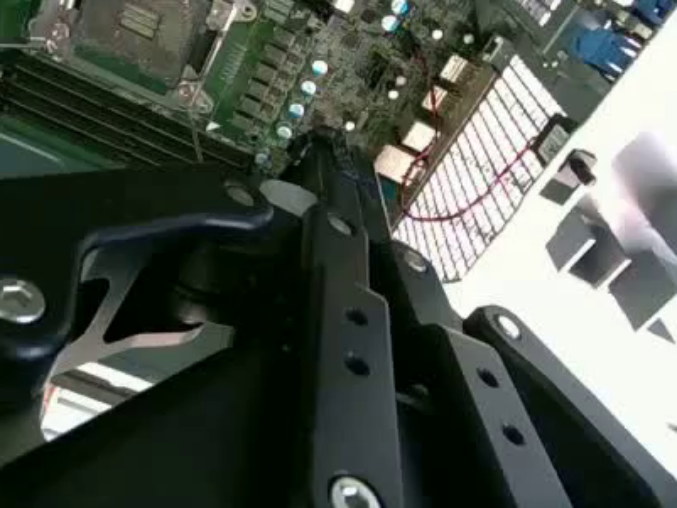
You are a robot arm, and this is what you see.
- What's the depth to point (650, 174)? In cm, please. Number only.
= 40.6
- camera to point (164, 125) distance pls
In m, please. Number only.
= 0.360
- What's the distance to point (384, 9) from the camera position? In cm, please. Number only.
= 32.9
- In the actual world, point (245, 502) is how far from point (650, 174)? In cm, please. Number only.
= 39.5
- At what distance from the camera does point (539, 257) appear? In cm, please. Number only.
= 43.9
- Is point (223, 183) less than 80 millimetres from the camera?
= No
